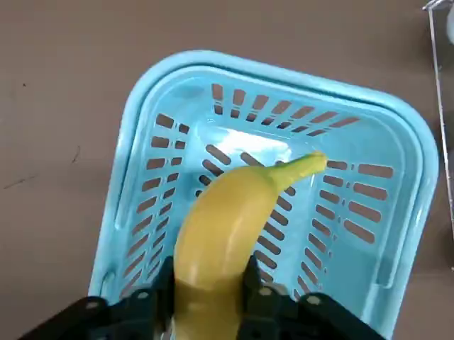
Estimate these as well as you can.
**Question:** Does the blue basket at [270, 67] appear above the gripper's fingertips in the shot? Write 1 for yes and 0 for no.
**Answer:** 1.

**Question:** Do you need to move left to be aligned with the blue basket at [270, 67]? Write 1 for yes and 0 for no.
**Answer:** 0

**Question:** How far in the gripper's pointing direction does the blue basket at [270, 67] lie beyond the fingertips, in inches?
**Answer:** 0.9 in along the approach axis.

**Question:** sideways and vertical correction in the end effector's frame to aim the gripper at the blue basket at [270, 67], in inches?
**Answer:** Move 1.3 in to the right and 4.5 in up.

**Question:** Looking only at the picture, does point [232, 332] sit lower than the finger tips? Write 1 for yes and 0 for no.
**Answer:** 1.

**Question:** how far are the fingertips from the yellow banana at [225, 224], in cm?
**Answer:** 3.7 cm from the fingertips.

